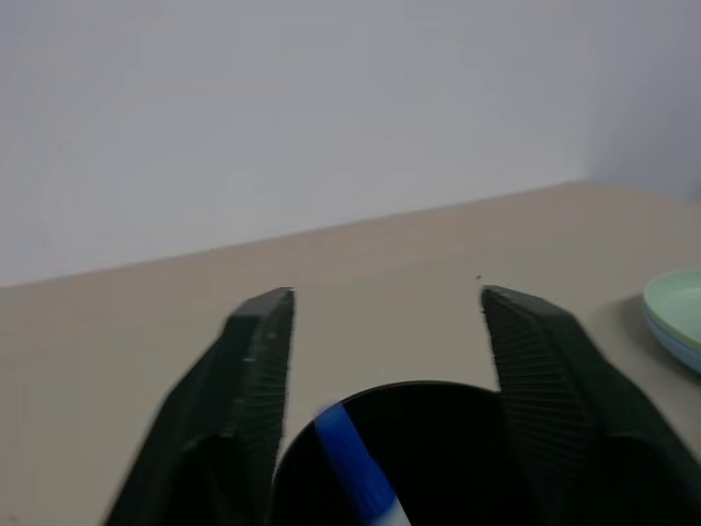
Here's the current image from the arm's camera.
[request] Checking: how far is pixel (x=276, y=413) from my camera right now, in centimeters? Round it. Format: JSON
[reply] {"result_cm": 8}
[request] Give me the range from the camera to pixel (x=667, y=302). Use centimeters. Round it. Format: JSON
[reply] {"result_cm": 35}
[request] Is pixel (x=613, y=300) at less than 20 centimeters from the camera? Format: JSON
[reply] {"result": false}
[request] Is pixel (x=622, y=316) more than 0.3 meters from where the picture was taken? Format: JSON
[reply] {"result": true}
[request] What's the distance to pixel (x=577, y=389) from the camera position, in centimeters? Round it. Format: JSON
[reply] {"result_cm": 6}
